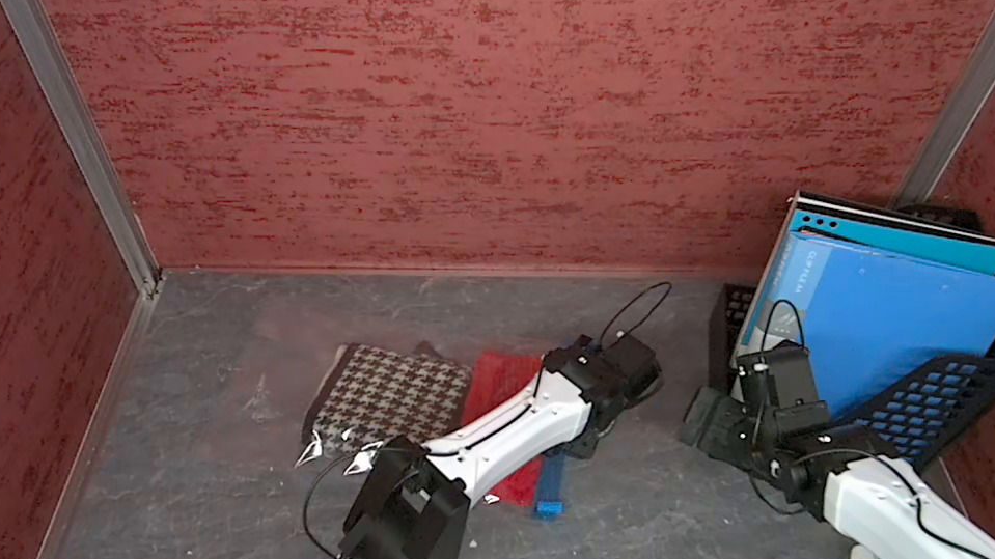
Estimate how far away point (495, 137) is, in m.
1.047
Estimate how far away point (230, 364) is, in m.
1.114
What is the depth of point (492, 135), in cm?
104.4
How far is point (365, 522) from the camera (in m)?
0.670
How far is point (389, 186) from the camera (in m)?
1.124
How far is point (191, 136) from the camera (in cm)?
106.5
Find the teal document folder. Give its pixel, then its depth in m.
(810, 218), 0.876 m
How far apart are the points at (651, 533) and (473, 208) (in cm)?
54.4
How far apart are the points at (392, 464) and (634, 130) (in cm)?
63.0
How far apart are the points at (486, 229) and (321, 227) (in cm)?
26.2
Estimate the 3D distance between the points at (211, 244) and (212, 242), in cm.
0.4
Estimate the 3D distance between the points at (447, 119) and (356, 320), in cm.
33.8
